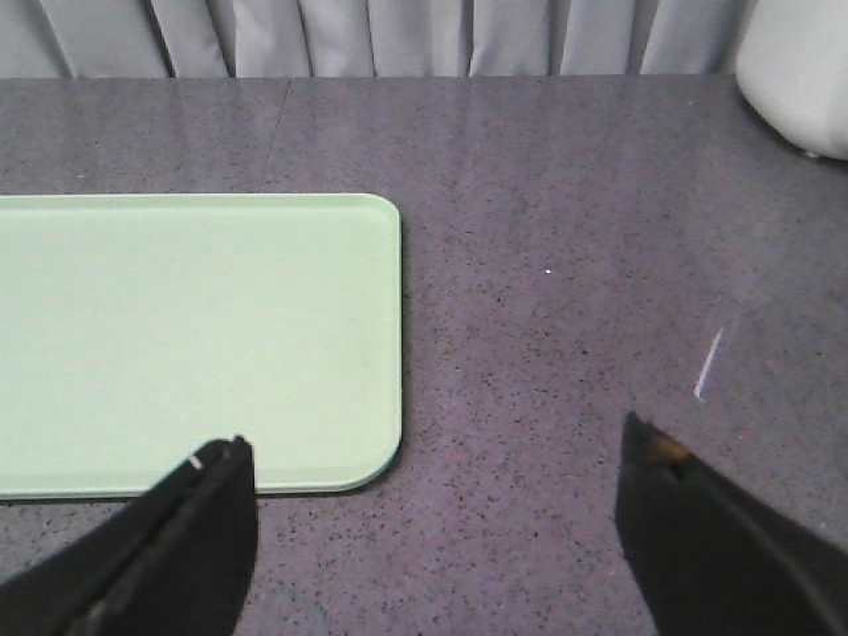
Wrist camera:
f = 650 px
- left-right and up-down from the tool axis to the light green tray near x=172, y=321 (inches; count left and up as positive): +6.6, -3.6
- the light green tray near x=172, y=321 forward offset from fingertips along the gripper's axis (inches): 11.8
